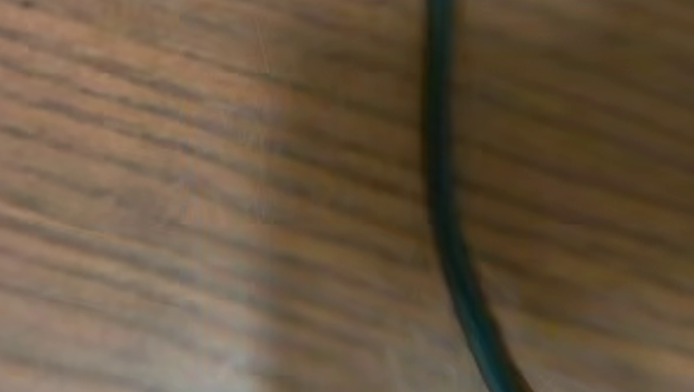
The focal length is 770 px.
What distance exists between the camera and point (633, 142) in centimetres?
12.8

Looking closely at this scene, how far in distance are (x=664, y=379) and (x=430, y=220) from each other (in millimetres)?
49

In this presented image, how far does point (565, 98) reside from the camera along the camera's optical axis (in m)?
0.130

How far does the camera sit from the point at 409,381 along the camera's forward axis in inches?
5.25

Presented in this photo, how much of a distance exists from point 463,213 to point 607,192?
2.5cm

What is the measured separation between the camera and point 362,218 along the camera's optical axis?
135mm

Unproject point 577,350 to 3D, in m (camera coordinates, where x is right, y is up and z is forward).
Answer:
(0.040, -0.027, 0.129)

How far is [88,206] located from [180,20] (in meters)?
0.036

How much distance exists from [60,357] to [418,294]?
6.3 centimetres

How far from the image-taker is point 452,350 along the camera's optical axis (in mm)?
132

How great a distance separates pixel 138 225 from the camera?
141 millimetres

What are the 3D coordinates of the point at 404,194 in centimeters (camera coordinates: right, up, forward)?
(1.0, 0.0, 13.4)

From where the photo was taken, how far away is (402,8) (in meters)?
0.134

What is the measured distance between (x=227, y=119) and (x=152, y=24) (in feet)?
0.069

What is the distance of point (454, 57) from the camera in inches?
5.22

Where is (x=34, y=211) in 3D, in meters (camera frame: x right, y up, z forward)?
(-0.053, -0.003, 0.144)

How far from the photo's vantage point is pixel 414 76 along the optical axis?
13.4 centimetres

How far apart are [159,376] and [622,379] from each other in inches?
3.16
